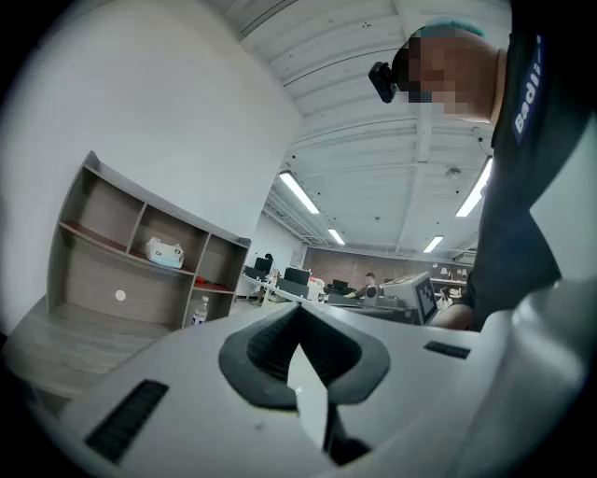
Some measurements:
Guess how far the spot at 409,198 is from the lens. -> About 2.29 meters
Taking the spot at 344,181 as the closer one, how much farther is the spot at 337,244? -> About 3.28 meters
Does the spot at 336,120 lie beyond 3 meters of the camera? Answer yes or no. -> No
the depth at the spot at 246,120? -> About 0.84 meters
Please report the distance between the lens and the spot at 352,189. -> About 2.76 meters
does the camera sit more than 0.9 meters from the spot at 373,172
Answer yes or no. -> Yes
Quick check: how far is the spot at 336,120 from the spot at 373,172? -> About 1.12 meters
